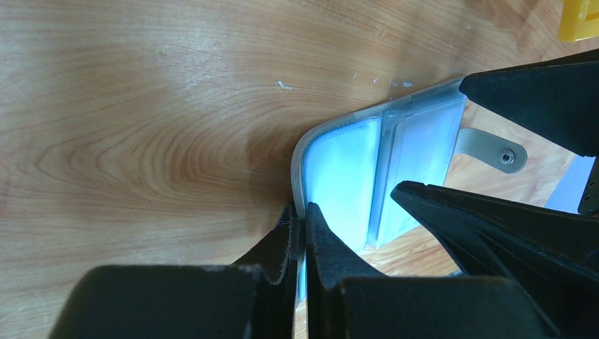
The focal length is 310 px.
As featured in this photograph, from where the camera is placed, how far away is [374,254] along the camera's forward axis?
23.5 cm

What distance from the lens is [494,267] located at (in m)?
0.127

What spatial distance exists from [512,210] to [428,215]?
3.6 centimetres

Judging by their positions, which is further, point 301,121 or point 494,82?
point 494,82

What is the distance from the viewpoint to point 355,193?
17.1 cm

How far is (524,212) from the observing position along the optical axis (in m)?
0.104

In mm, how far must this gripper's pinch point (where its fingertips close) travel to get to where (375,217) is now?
62

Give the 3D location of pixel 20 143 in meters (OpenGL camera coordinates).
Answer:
(-0.075, 0.008, -0.079)

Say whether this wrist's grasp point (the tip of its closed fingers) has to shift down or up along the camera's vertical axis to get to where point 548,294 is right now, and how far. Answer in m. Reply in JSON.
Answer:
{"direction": "down", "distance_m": 0.028}

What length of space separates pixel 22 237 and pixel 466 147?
0.247 metres

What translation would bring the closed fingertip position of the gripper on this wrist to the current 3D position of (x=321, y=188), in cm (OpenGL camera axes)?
(1.0, 1.0, -0.4)

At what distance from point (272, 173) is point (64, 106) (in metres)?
0.076

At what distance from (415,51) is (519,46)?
124 millimetres

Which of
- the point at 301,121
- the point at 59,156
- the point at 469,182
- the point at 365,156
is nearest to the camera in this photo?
the point at 59,156

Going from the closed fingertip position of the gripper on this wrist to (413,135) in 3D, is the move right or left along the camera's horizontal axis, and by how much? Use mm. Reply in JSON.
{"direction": "right", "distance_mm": 63}

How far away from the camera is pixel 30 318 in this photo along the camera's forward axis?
10.2cm

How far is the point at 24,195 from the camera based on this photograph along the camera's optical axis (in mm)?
85

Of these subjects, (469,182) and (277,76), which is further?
(469,182)

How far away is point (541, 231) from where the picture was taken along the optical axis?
0.098 meters

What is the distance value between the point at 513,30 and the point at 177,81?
0.225m

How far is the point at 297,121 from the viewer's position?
0.131 m

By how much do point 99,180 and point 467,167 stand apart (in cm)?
27.0

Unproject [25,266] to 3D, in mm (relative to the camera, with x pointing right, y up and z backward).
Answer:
(-86, -29, -93)

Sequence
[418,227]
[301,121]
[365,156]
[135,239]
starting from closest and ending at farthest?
[135,239] → [301,121] → [365,156] → [418,227]

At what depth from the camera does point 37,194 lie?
0.086 m

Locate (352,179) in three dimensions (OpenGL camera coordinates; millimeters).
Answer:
(26, -4, -165)
